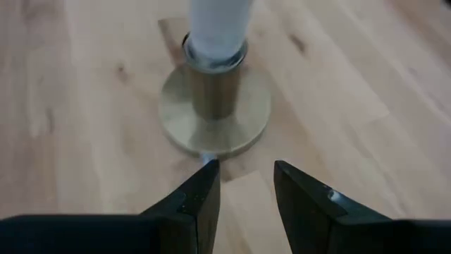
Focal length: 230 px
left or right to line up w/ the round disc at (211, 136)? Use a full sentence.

In the photo, the round disc at (211, 136) is found to the left of the gripper.

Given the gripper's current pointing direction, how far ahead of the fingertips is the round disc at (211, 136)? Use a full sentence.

The fingertips would draw even with the round disc at (211, 136) after a forward move of 6.7 cm.

